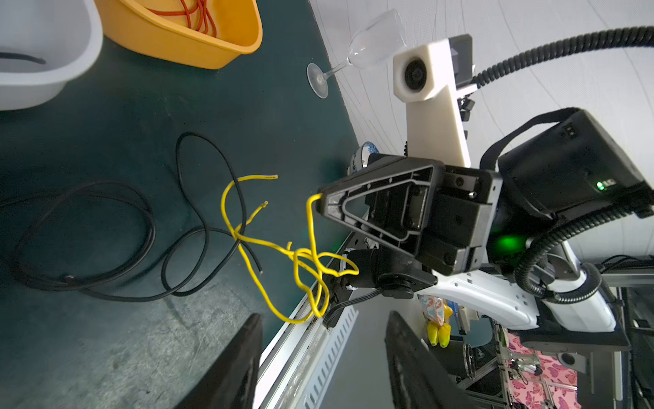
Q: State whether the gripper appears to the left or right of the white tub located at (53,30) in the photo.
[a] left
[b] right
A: [b]
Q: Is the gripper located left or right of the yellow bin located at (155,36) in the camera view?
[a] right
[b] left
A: [a]
